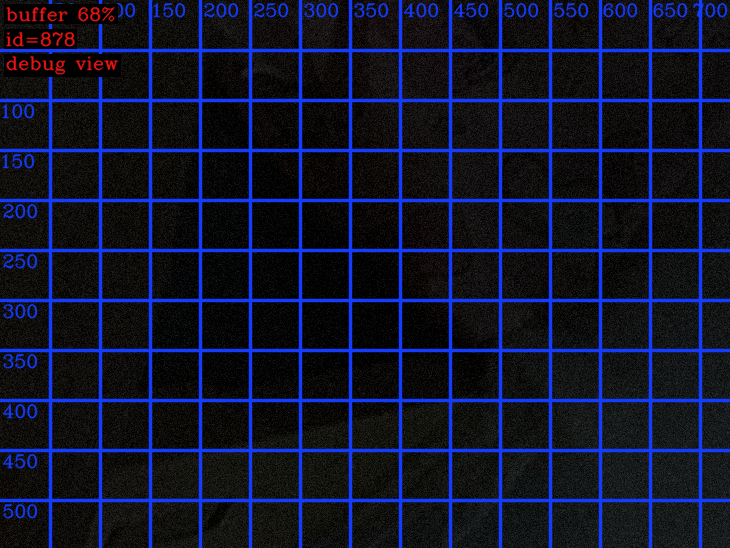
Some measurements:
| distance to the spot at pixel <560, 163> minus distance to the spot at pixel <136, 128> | 11 cm |
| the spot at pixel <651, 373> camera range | 17 cm |
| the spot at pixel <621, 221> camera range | 19 cm |
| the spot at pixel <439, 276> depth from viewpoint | 17 cm |
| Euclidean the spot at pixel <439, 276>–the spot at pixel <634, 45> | 8 cm |
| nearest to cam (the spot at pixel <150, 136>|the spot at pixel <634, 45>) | the spot at pixel <150, 136> |
